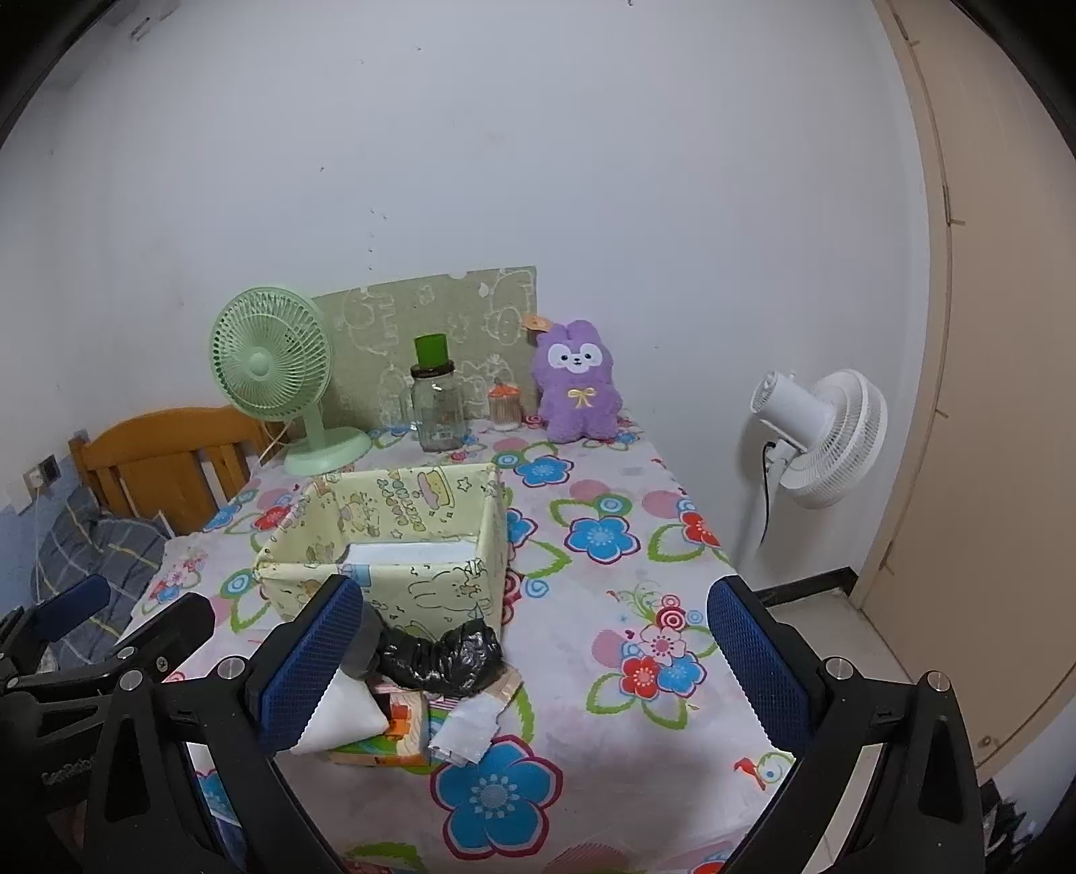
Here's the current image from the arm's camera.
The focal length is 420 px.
[request] If the wrist camera rolled 180 degrees about its lens axis, on which side of the purple plush bunny would the green fan appear, right or left?
[reply] right
[request] If I put my fingers on the left side of the green fan, from the camera's view, are they between the green fan and the purple plush bunny?
[reply] no
